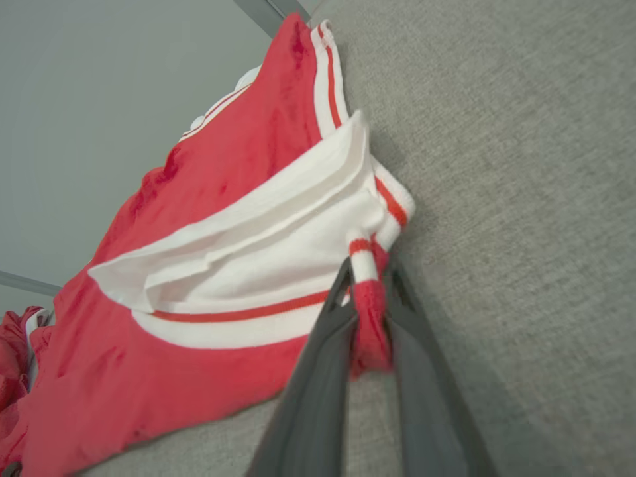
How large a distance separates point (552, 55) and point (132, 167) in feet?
2.52

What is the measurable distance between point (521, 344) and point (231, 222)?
9.8cm

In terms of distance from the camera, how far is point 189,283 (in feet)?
0.44

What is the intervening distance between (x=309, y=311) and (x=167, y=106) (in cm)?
63.1

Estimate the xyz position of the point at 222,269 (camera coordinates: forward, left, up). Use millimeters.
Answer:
(126, 35, -11)

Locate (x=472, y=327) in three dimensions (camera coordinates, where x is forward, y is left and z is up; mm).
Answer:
(79, -39, -23)

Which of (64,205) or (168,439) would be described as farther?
(64,205)

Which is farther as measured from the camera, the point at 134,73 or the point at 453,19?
the point at 134,73

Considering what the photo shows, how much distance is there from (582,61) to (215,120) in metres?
0.23

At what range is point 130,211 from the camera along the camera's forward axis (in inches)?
12.58

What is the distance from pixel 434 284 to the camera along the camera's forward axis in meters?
0.09

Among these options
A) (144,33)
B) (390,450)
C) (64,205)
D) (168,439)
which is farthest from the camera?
(64,205)

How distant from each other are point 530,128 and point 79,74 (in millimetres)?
690

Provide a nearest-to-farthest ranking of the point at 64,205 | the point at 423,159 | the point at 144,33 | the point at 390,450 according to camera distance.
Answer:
the point at 390,450
the point at 423,159
the point at 144,33
the point at 64,205

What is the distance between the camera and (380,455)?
0.276ft

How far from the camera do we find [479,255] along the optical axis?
8.4cm

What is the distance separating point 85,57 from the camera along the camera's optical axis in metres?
0.54

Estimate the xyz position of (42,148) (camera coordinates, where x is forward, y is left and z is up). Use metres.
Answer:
(0.657, 0.513, 0.168)

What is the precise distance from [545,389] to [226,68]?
2.084 ft

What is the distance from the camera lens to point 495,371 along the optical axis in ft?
0.24

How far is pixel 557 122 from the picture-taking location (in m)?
0.08

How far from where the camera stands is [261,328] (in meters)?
0.11

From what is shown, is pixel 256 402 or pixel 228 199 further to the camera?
pixel 228 199
